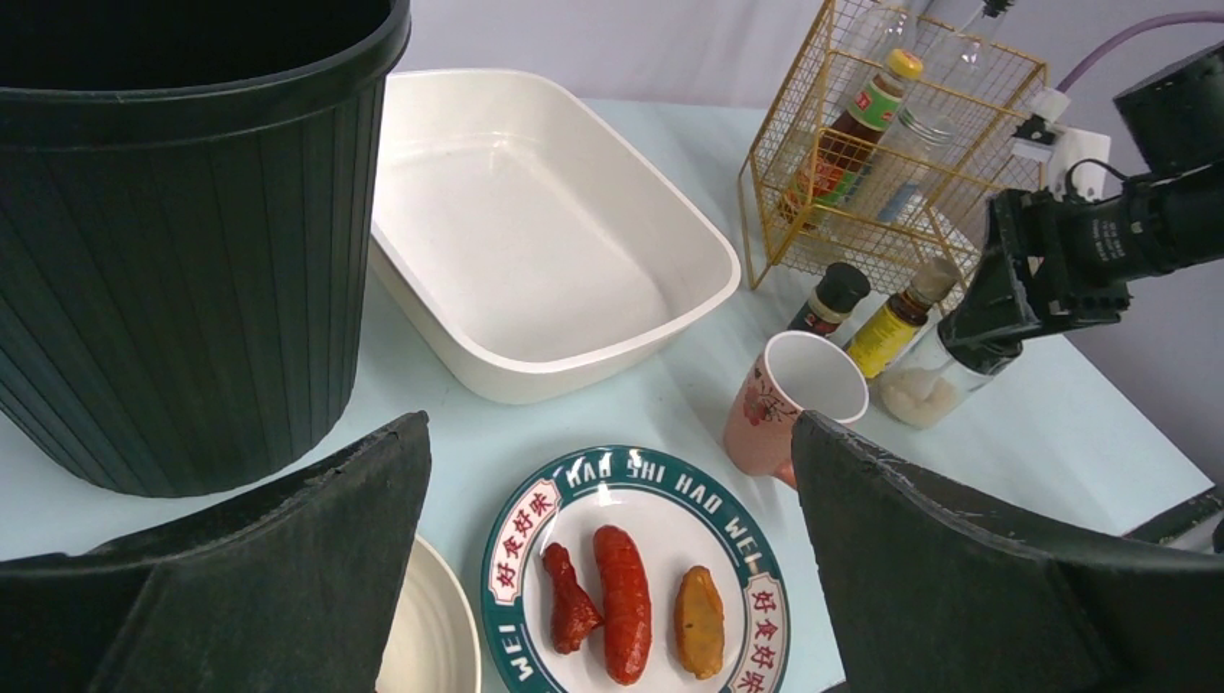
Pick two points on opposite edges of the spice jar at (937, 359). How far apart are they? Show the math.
Actual size ≈ 6.5 cm
Endpoints: (921, 340), (969, 395)
Size in pixels = sqrt((969 - 921)^2 + (395 - 340)^2) = 73 px
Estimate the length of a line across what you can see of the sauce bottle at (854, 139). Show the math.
Actual size ≈ 4.7 cm
Endpoints: (832, 124), (871, 152)
Size in pixels = sqrt((871 - 832)^2 + (152 - 124)^2) = 48 px
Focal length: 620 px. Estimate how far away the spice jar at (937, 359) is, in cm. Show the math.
Distance from the camera = focal length * actual size / size in pixels = 620 * 6.5 / 73 = 55.2 cm
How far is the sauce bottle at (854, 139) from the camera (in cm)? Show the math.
Distance from the camera = focal length * actual size / size in pixels = 620 * 4.7 / 48 = 60.7 cm
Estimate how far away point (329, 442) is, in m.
0.41
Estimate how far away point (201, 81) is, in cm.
36.0
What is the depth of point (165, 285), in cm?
23.4
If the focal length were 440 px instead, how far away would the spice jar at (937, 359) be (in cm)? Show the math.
Distance from the camera = focal length * actual size / size in pixels = 440 * 6.5 / 73 = 39.2 cm
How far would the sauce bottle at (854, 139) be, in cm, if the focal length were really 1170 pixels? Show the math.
Distance from the camera = focal length * actual size / size in pixels = 1170 * 4.7 / 48 = 114.6 cm
